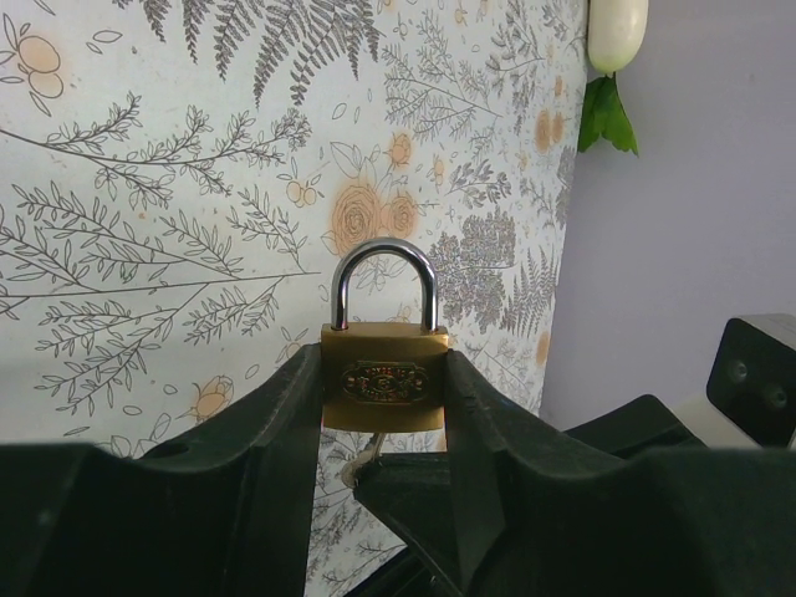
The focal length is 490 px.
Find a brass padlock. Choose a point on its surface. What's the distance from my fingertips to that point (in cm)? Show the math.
Where the fingertips would meet: at (383, 362), depth ≈ 14.9 cm
Brass padlock: at (382, 366), depth ≈ 13.7 cm
Forward = object depth - fingertip depth = 13.7 - 14.9 = -1.2 cm
Right of the fingertips ≈ 0.0 cm
Down from the fingertips ≈ 0.0 cm
Straight-line distance = √(forward² + right² + down²) = √((-1.2)² + 0.0² + 0.0²) = 1.2 cm
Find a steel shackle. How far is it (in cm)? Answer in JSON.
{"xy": [399, 248], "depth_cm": 13.3}
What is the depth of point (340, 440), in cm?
8.1
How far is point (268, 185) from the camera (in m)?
0.213
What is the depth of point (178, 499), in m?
0.032
